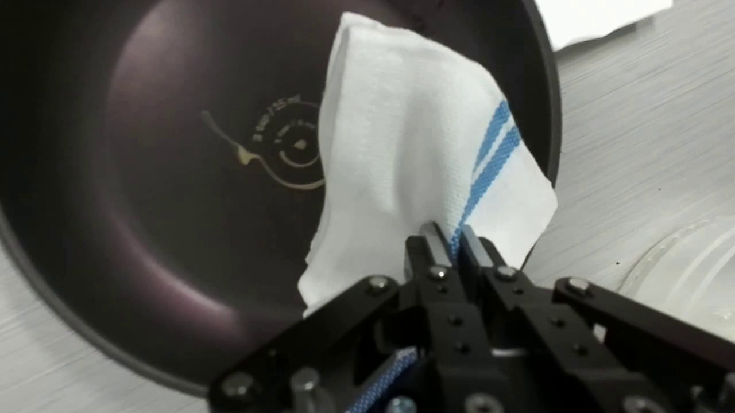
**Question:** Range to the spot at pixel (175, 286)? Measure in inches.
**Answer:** around 10.4 in

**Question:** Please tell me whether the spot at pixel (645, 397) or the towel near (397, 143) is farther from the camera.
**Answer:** the towel near (397, 143)

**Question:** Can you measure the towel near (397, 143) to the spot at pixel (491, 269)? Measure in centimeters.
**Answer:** around 6.6 cm

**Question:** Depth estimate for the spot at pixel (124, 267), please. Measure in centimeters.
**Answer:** around 25.4 cm

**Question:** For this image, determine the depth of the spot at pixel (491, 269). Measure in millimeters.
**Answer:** around 132 mm

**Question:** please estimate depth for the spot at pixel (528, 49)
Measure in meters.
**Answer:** around 0.250 m

